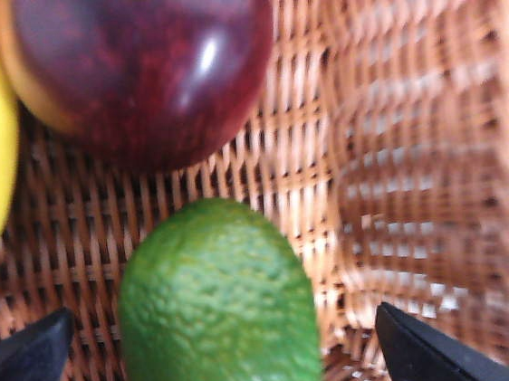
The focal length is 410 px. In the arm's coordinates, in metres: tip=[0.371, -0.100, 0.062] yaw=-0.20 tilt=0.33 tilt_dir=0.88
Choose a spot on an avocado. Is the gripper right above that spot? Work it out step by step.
Avocado: pixel (219, 336)
Where the gripper would land: (229, 316)
Offset right in the picture: about -0.007 m
Offset up in the picture: about 0.003 m
Picture right, in the arm's axes = (cos(yaw), sin(yaw)) = (cos(-0.20), sin(-0.20)) = (0.980, -0.199)
Picture up, in the arm's axes = (-sin(yaw), cos(yaw)) = (0.199, 0.980)
Move = offset right * picture right + offset up * picture up = -0.007 * (0.980, -0.199) + 0.003 * (0.199, 0.980) = (-0.006, 0.004) m
Target = tip + move = (0.371, -0.100) + (-0.006, 0.004) = (0.365, -0.096) m
Length of the move = sqrt((-0.006)^2 + 0.004^2) = 0.007 m
Lined up (within 0.02 m)? 0.007 < 0.02, so yes
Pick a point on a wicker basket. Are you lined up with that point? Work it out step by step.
Wicker basket: pixel (400, 163)
Where the gripper would land: (229, 316)
Offset right in the picture: about 0.053 m
Offset up in the picture: about 0.045 m
Picture right, in the arm's axes = (cos(yaw), sin(yaw)) = (cos(-0.20), sin(-0.20)) = (0.980, -0.199)
Picture up, in the arm's axes = (-sin(yaw), cos(yaw)) = (0.199, 0.980)
Move = offset right * picture right + offset up * picture up = 0.053 * (0.980, -0.199) + 0.045 * (0.199, 0.980) = (0.061, 0.034) m
Target = tip + move = (0.371, -0.100) + (0.061, 0.034) = (0.432, -0.066) m
Length of the move = sqrt(0.061^2 + 0.034^2) = 0.070 m
Lined up (within 0.02 m)? 0.070 >= 0.02, so no
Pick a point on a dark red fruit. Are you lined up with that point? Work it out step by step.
Dark red fruit: pixel (139, 73)
Where the gripper would land: (229, 316)
Offset right in the picture: about -0.024 m
Offset up in the picture: about 0.062 m
Picture right, in the arm's axes = (cos(yaw), sin(yaw)) = (cos(-0.20), sin(-0.20)) = (0.980, -0.199)
Picture up, in the arm's axes = (-sin(yaw), cos(yaw)) = (0.199, 0.980)
Move = offset right * picture right + offset up * picture up = -0.024 * (0.980, -0.199) + 0.062 * (0.199, 0.980) = (-0.011, 0.066) m
Target = tip + move = (0.371, -0.100) + (-0.011, 0.066) = (0.360, -0.034) m
Length of the move = sqrt((-0.011)^2 + 0.066^2) = 0.067 m
Lined up (within 0.02 m)? 0.067 >= 0.02, so no
